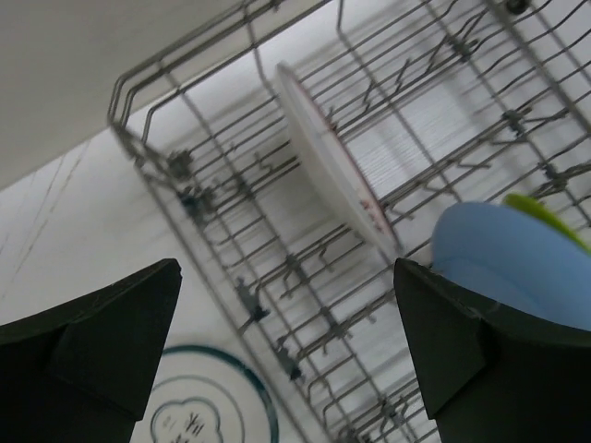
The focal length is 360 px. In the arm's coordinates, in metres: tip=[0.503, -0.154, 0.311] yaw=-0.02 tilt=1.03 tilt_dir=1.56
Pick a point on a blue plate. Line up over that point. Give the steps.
Blue plate: pixel (495, 251)
Where the gripper would land: (297, 274)
Error right in the image ≈ 0.149 m
Error up in the image ≈ 0.013 m
Image right, in the arm's axes = (cos(yaw), sin(yaw)) = (cos(-0.02), sin(-0.02)) = (1.000, -0.020)
Image up, in the arm's axes = (-sin(yaw), cos(yaw)) = (0.020, 1.000)
Move = error right × image right + error up × image up = 0.149 × (1.000, -0.020) + 0.013 × (0.020, 1.000) = (0.149, 0.010) m
Target = tip + move = (0.503, -0.154) + (0.149, 0.010) = (0.652, -0.144) m
Distance to move = √(0.149² + 0.010²) = 0.149 m
Lined up already (within 0.02 m)? 0.149 ≥ 0.02, so no
